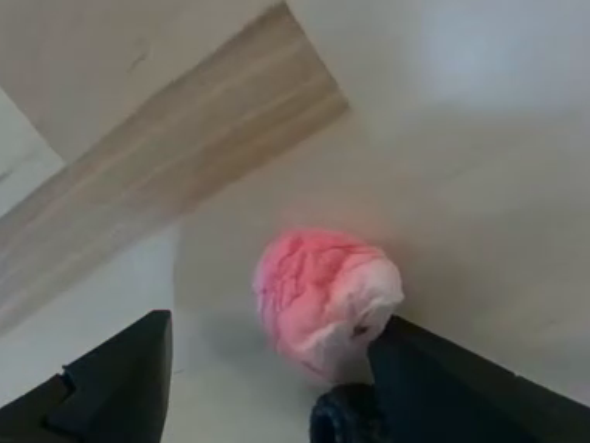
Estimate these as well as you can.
The distance from the camera to the spot at 381,168 is 111 mm.
The camera is separated from the spot at 236,44 by 102 mm.
Between the spot at 587,389 and the spot at 250,110, the one more in the foreground is the spot at 250,110.
From the spot at 250,110 to the spot at 216,85 it is 9 mm.
